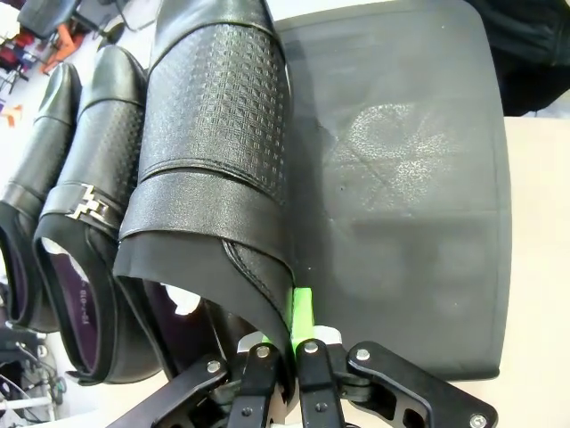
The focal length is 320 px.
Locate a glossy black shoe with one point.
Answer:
(215,134)

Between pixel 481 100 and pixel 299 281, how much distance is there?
16.4 cm

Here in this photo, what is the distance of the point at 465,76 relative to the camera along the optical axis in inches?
6.36

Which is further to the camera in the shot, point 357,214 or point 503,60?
point 503,60

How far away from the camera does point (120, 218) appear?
18.4 cm

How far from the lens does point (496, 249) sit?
165 mm

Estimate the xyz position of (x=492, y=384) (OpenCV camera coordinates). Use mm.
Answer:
(176, 140, 210)

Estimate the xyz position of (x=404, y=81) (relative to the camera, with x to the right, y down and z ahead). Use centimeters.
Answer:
(7.2, -8.4, 17.6)

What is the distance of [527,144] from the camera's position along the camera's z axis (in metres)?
0.231

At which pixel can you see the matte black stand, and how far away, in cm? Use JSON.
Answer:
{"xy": [410, 178], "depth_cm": 18.1}

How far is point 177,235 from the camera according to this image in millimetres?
99

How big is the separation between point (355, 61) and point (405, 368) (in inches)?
6.90

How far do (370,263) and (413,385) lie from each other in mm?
118

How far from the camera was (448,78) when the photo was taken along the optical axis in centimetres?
16.6

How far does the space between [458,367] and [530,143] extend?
0.679ft

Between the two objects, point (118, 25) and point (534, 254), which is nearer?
point (534, 254)

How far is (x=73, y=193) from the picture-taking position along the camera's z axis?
0.174m

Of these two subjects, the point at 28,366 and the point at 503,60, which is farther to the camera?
the point at 28,366

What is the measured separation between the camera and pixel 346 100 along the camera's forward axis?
0.190 metres
